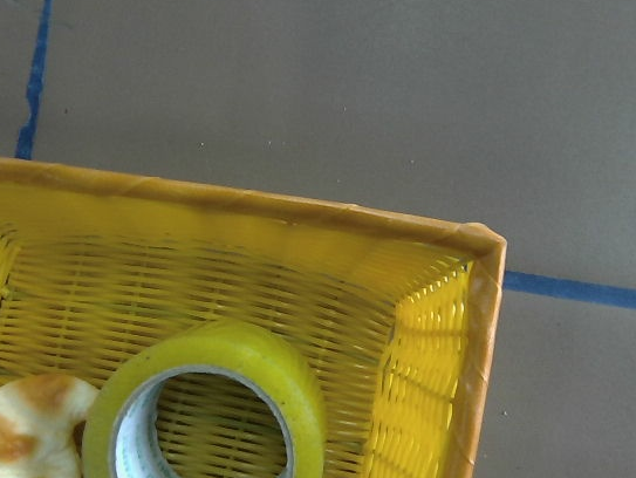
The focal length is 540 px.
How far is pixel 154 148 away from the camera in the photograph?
0.309 m

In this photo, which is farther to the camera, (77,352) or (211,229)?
(77,352)

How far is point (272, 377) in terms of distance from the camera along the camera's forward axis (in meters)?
0.237

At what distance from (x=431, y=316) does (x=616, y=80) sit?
167 millimetres

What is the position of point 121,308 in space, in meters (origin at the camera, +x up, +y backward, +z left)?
(-0.038, -0.295, 0.107)

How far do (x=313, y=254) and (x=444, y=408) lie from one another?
0.093 meters

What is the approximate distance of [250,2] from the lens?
0.309 metres

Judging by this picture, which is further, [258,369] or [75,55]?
[75,55]

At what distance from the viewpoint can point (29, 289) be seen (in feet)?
0.984

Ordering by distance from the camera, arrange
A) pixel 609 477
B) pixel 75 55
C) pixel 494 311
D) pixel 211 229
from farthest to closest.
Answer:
pixel 75 55
pixel 609 477
pixel 211 229
pixel 494 311

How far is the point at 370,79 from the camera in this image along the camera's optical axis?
30.2 cm

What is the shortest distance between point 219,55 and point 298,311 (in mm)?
152

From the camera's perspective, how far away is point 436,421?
0.240 m

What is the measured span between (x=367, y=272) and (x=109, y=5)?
217mm

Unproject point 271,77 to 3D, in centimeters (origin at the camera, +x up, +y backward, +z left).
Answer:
(9.1, -30.6, 2.7)

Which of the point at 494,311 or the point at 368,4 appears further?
the point at 368,4

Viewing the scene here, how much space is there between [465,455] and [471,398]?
0.91 inches

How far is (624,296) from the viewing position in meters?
0.286

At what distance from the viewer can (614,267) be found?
0.287 meters

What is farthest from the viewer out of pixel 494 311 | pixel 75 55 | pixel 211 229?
pixel 75 55

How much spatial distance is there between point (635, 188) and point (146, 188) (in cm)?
25.0

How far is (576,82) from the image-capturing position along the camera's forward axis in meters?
0.293

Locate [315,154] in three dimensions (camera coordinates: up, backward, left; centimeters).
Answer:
(4.7, -30.2, 0.1)
